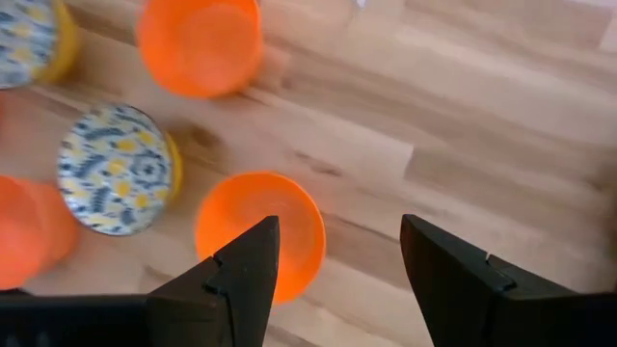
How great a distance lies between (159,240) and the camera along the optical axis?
342 mm

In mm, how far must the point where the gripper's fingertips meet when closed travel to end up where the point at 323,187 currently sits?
201

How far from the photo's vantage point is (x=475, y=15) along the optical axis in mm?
283

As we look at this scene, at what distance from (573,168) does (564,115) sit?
0.156 feet

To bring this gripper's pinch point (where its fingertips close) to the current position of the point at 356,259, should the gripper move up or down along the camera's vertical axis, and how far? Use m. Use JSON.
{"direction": "down", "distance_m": 0.066}

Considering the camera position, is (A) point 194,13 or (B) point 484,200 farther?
(A) point 194,13

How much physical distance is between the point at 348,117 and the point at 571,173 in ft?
0.670

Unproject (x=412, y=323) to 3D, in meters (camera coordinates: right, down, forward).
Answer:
(0.094, 0.145, 0.301)

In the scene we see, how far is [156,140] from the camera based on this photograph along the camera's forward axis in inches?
12.70

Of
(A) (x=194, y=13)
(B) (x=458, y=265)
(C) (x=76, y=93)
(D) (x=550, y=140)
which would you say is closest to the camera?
(B) (x=458, y=265)

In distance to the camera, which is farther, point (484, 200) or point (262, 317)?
point (484, 200)

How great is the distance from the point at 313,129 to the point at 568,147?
9.01 inches

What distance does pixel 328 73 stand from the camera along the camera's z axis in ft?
1.005

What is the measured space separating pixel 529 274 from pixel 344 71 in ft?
0.878

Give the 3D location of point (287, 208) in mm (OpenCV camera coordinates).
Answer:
(-27, 35, 313)

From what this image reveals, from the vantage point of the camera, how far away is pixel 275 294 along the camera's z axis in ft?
0.972

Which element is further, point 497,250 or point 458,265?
point 497,250

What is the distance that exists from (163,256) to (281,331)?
15.2cm

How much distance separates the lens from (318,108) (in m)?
0.309

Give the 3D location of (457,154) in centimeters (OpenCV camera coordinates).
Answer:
(13.2, -1.8, 28.9)

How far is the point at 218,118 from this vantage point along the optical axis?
326mm

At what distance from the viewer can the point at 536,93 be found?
0.277m

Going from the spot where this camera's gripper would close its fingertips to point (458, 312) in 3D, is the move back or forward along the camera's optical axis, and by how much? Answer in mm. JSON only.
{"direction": "back", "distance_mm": 38}

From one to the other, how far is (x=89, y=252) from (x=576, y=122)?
516 mm

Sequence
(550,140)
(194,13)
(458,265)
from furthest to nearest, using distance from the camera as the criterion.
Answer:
(194,13) → (550,140) → (458,265)

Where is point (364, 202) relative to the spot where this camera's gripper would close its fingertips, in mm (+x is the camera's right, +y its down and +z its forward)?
(38, 10, 195)

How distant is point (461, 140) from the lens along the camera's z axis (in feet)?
0.947
